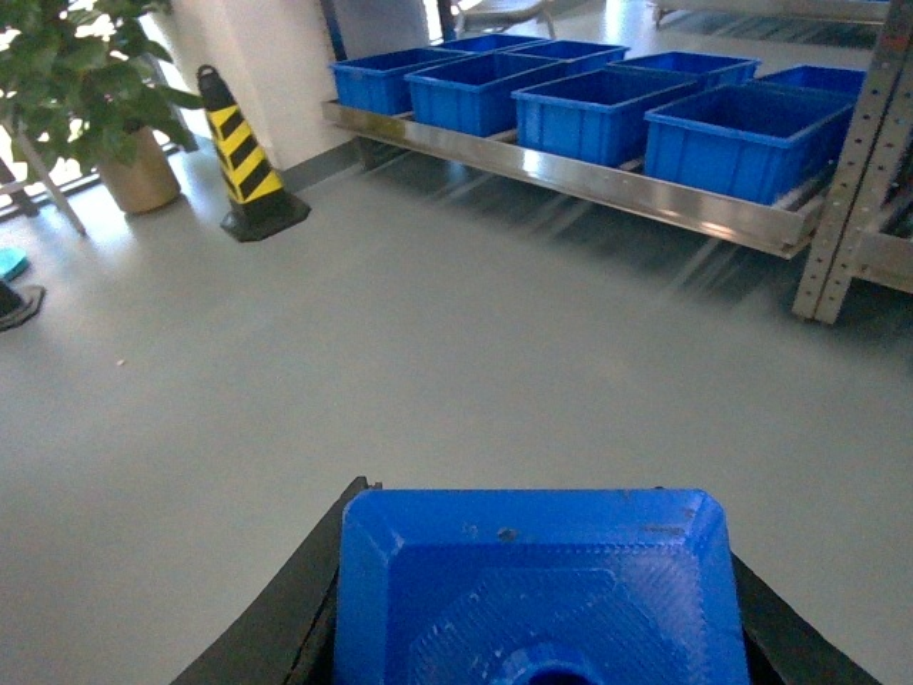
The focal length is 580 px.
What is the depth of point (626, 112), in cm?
155.7
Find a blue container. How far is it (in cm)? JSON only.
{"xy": [490, 585], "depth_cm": 6.3}
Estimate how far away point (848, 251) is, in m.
1.361
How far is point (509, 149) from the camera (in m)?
1.797
